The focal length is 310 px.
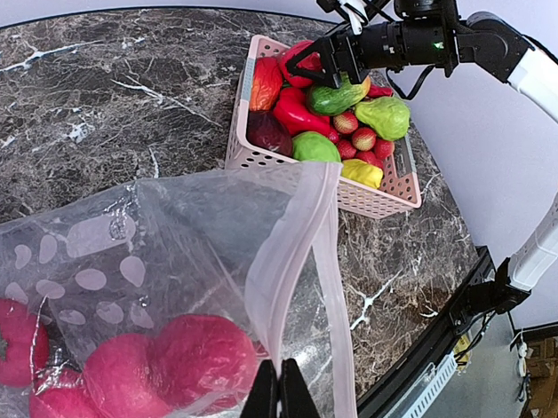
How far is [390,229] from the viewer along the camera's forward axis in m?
0.498

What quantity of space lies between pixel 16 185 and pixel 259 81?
334mm

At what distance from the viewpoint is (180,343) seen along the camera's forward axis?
0.171 meters

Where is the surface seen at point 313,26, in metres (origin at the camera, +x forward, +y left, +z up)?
(0.640, -0.084, 0.439)

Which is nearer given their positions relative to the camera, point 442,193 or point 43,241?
point 43,241

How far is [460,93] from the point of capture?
2.064 feet

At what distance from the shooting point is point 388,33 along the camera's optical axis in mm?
290

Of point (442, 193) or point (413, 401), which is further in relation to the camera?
point (442, 193)

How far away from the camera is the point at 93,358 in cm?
17.8

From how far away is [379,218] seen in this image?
1.611ft

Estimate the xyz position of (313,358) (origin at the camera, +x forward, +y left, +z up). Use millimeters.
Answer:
(325, -41, -175)

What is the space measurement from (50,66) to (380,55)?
430 mm

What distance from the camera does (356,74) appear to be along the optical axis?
0.322 m

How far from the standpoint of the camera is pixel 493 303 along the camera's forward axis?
0.468 m

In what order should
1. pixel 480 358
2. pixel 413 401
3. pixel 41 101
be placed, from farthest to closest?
pixel 480 358, pixel 413 401, pixel 41 101

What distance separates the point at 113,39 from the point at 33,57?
0.126 m

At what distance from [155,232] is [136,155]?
4.03 inches

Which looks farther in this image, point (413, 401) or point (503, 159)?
point (503, 159)

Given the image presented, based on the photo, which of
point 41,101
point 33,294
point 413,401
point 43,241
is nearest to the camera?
point 33,294

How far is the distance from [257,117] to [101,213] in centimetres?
20.7

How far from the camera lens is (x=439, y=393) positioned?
42.3cm

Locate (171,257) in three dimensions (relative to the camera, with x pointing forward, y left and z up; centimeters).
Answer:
(28.3, 10.4, -4.8)

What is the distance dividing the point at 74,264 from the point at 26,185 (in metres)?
0.110
